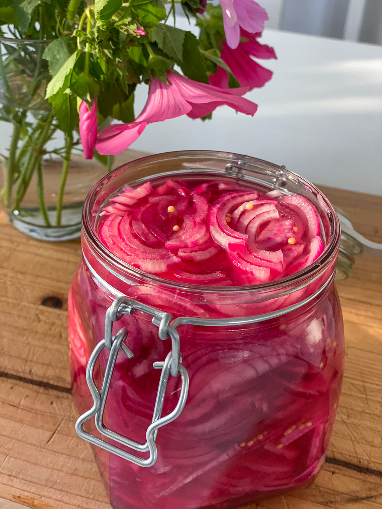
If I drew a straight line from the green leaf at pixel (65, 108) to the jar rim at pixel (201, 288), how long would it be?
133 millimeters
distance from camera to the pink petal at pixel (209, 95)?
349 millimeters
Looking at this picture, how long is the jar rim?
103 millimeters
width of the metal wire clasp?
39 millimeters
